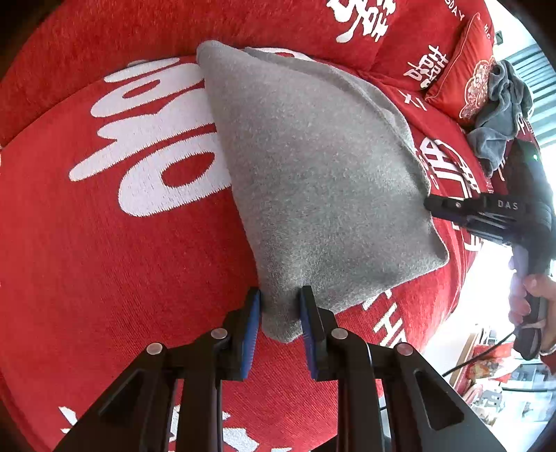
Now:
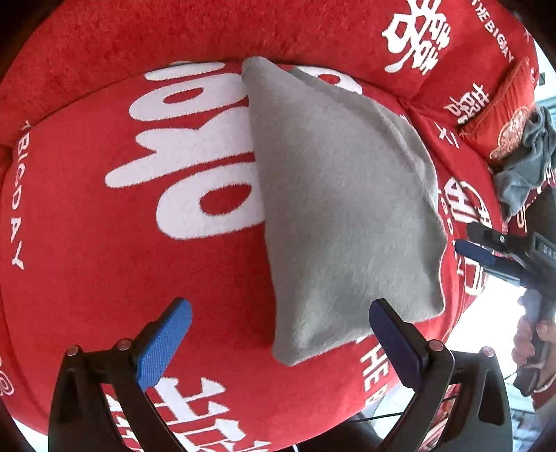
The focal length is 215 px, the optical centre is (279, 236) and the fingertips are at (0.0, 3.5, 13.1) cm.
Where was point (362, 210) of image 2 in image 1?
[335, 152]
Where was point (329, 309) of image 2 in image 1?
[320, 264]
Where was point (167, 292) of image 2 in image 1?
[133, 277]
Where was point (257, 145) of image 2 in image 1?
[215, 112]
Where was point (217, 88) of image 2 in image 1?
[173, 77]
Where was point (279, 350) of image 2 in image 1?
[270, 325]
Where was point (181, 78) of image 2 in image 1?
[139, 76]
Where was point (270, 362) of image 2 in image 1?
[263, 341]
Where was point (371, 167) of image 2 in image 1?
[337, 115]
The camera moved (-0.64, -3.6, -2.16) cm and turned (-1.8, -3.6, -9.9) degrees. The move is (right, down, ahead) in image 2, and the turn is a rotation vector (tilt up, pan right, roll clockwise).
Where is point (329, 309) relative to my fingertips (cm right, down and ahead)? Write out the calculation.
Match in image 1: (320, 264)
Lens distortion: too large to triangulate
Depth by eye ≈ 14.8 cm
Right of the camera ≈ 3.6 cm
Down from the camera ≈ 5.3 cm
Offset = (right, down, depth) - fingertips = (3.6, 5.3, 14.8) - (0.0, 3.5, 13.1) = (3.6, 1.8, 1.7) cm
Between the fingers? no
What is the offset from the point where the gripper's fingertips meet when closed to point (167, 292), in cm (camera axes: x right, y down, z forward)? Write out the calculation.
Match in image 1: (133, 277)
Lens distortion: too large to triangulate
Depth by eye ≈ 14.9 cm
Right of the camera ≈ -8.9 cm
Down from the camera ≈ 4.4 cm
Offset = (right, down, depth) - fingertips = (-8.9, 4.4, 14.9) - (0.0, 3.5, 13.1) = (-8.9, 0.9, 1.8) cm
Between the fingers? no
